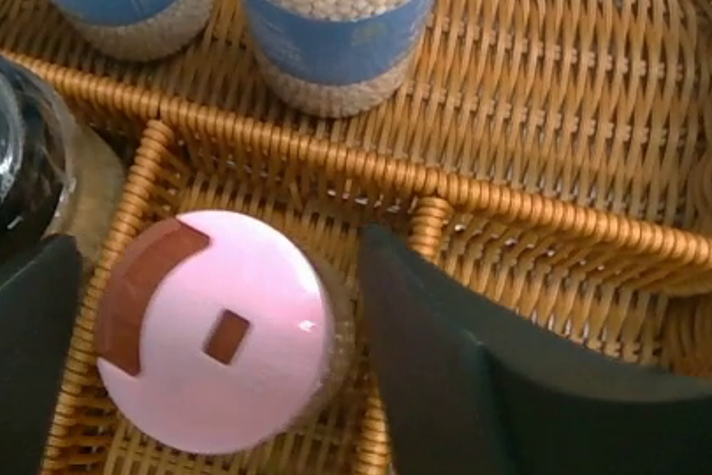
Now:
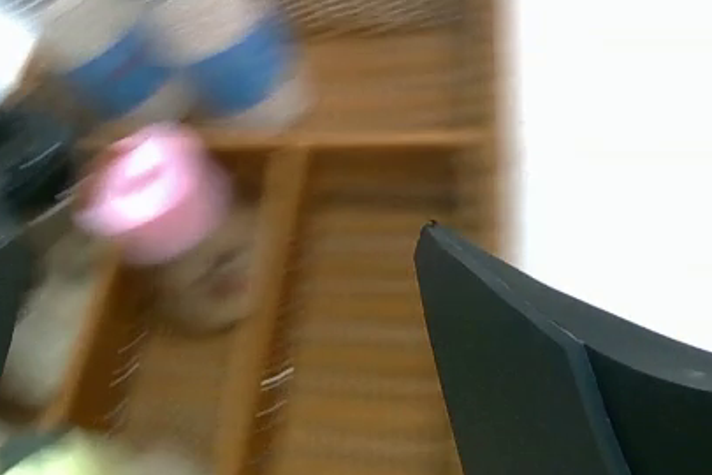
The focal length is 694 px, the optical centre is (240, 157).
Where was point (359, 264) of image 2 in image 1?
hidden
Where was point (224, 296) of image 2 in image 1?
hidden
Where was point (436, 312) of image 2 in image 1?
on the gripper
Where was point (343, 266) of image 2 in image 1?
hidden
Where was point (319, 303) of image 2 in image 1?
hidden
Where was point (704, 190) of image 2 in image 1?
out of view
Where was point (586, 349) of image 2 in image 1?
on the gripper
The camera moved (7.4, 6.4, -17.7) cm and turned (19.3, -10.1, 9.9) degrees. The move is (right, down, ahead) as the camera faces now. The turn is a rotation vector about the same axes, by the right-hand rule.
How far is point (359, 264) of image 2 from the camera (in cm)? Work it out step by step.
In image 1: hidden, so can't triangulate
Depth by eye ≈ 35.3 cm
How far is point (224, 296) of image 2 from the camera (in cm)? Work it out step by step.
In image 1: hidden, so can't triangulate
Depth by eye ≈ 36.4 cm
